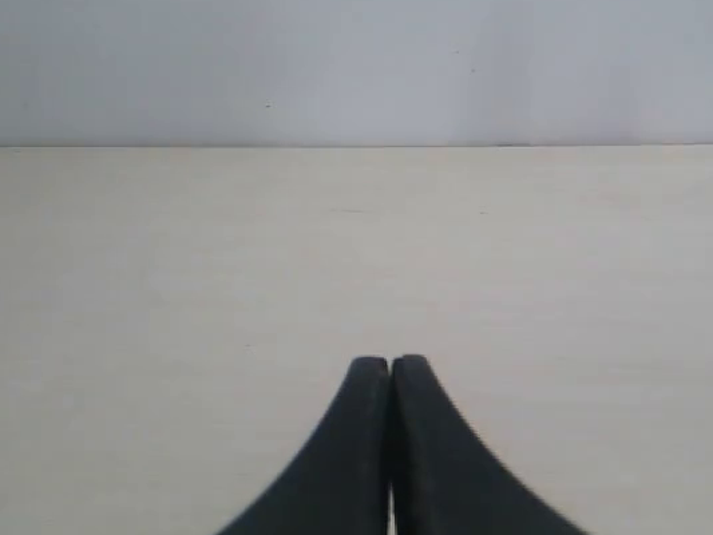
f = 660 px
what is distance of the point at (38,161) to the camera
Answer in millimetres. That's 678 mm.
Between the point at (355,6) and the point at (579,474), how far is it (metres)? It's about 0.461 m.
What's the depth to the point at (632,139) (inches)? 26.8 in.
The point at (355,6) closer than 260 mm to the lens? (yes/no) No
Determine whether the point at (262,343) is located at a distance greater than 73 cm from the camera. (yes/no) No
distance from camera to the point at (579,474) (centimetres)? 34.5 cm.
